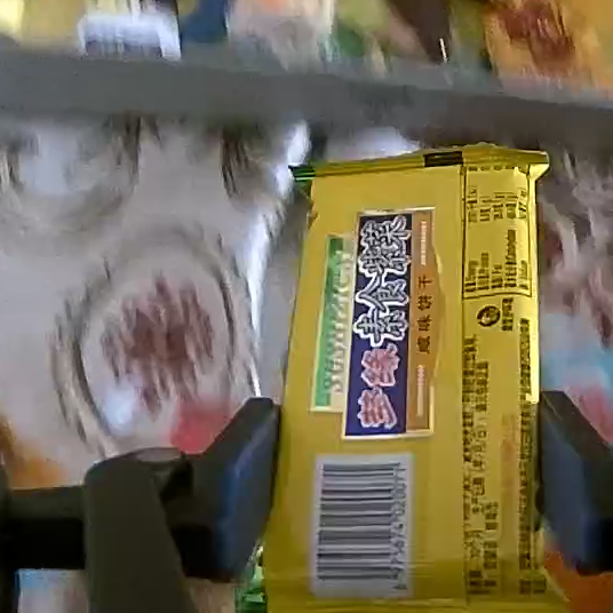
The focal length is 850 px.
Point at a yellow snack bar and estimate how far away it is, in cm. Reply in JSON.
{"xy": [400, 528], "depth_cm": 12.7}
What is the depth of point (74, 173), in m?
0.285
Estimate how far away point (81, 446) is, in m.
0.221
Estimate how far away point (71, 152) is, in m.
0.287
